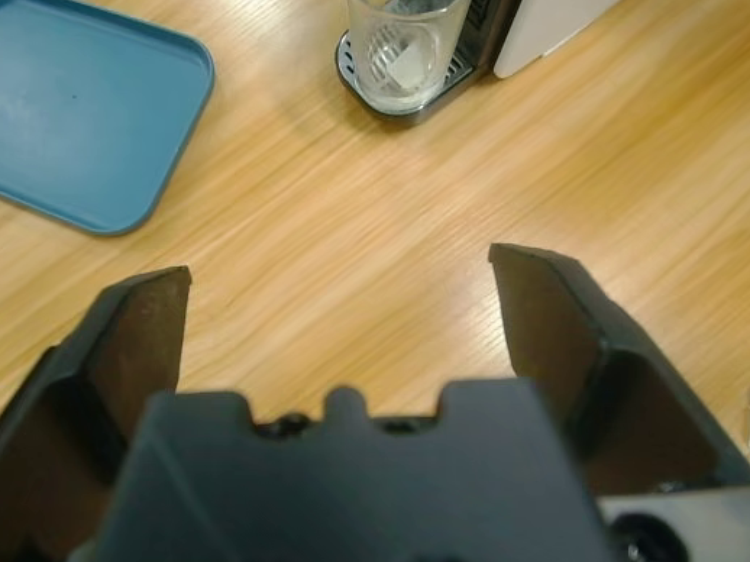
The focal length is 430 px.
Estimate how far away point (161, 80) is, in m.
0.34
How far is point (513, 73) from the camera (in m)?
0.32
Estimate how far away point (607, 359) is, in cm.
7.5
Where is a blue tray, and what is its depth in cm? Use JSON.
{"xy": [61, 105], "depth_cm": 34.0}
